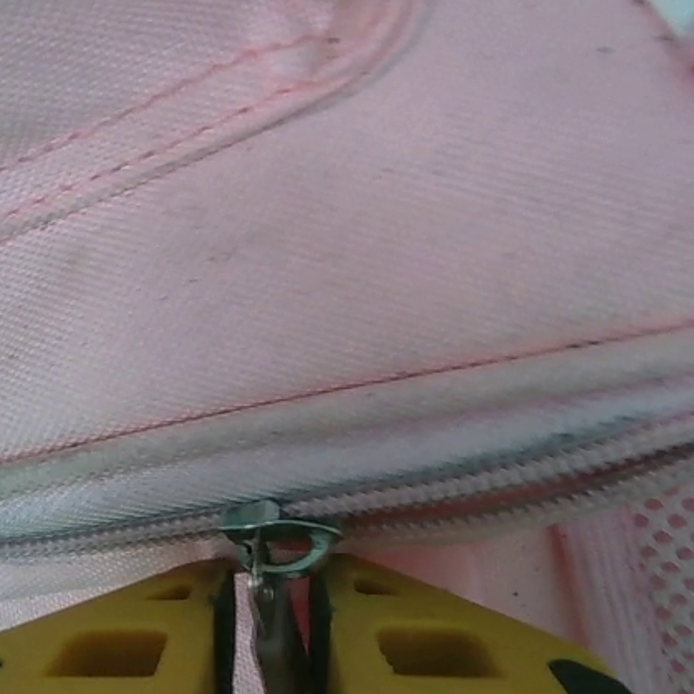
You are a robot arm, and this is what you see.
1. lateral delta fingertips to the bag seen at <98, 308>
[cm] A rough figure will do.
Left 2cm.
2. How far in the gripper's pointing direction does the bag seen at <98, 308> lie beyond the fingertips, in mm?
~7mm.
